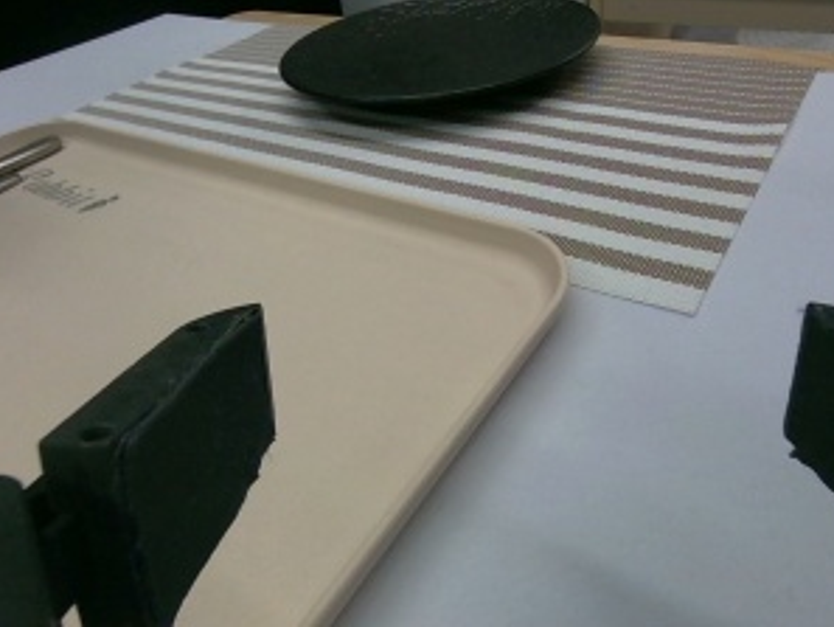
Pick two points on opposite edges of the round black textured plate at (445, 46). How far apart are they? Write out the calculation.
True size ≈ 20.0 cm
Opposite edges: (283, 75), (599, 22)
Size in pixels = √((599 - 283)² + (75 - 22)²) = 320 px
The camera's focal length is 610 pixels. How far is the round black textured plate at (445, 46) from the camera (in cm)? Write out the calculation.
Distance = focal length × true size / size in pixels = 610 × 20.0 / 320 = 38.1 cm
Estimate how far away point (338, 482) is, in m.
0.166
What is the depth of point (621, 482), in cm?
15.9
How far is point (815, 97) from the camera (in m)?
0.322
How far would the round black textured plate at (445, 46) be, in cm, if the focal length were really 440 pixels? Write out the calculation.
Distance = focal length × true size / size in pixels = 440 × 20.0 / 320 = 27.5 cm
